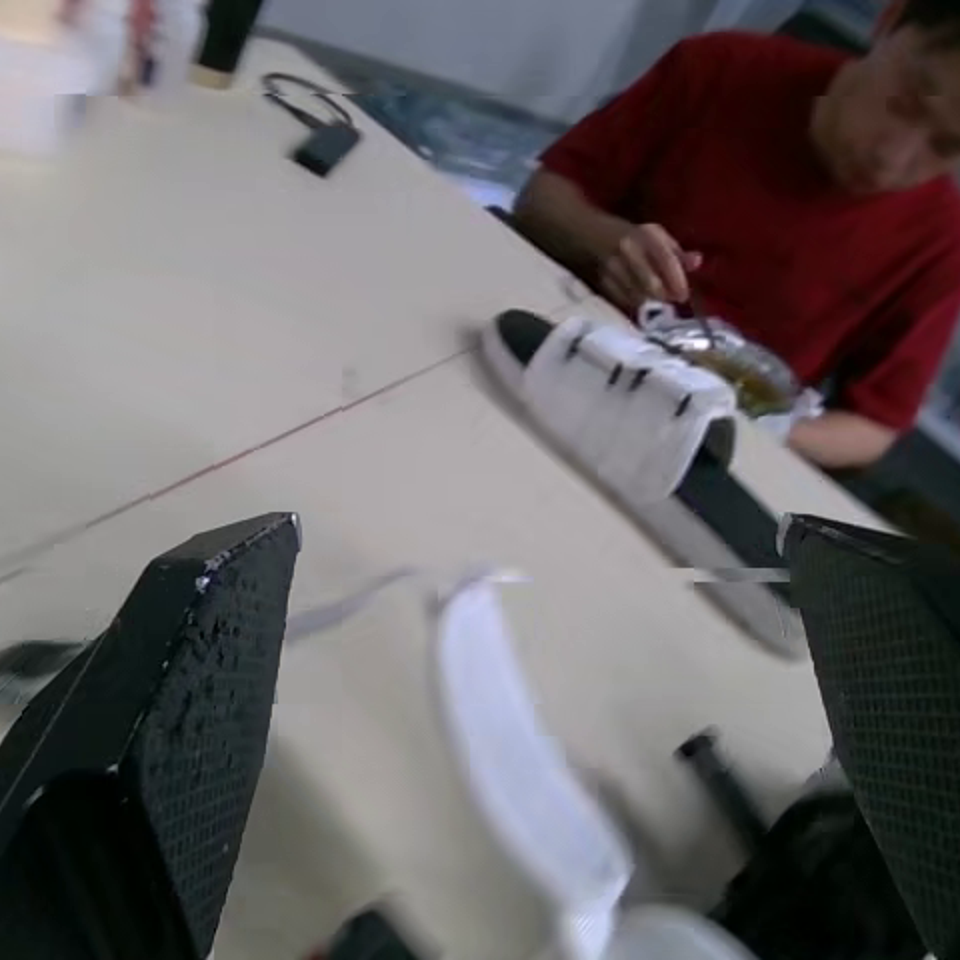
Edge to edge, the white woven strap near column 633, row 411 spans 104mm.
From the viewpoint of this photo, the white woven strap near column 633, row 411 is 425mm away.
